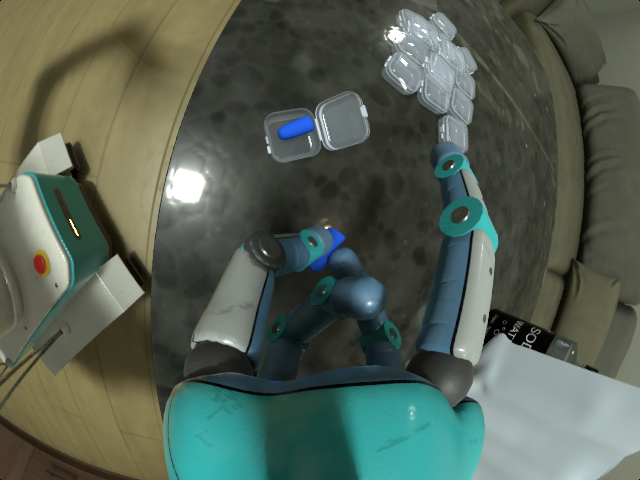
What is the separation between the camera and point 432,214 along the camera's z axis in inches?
8.31

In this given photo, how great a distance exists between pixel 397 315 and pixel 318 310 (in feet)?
0.499

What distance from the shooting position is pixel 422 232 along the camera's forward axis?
21.0cm

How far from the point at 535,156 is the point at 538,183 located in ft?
0.169

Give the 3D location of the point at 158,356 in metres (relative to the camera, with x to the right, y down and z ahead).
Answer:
(-0.126, 0.091, 0.143)

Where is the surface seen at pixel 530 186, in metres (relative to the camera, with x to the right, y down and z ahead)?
(0.364, -0.093, 0.296)

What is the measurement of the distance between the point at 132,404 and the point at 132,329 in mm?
322

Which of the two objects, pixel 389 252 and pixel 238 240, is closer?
pixel 238 240

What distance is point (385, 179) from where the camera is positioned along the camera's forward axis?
7.36 inches

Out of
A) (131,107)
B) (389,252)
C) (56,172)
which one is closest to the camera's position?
(389,252)

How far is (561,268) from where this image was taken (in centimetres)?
60.7

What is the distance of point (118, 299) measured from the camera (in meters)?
0.359

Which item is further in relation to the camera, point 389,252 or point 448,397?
point 389,252

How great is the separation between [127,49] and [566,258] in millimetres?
1661

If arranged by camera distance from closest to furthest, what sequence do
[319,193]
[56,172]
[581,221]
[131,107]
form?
[319,193], [56,172], [131,107], [581,221]

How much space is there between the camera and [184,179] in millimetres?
136

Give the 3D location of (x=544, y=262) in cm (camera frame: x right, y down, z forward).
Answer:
(50.7, 5.1, 37.4)

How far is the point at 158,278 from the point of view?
13.8cm

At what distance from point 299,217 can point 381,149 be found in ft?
0.287

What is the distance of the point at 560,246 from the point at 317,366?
93.7 centimetres

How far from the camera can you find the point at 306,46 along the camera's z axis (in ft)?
0.479

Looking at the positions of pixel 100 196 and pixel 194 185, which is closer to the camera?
pixel 194 185

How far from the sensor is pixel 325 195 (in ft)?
0.562
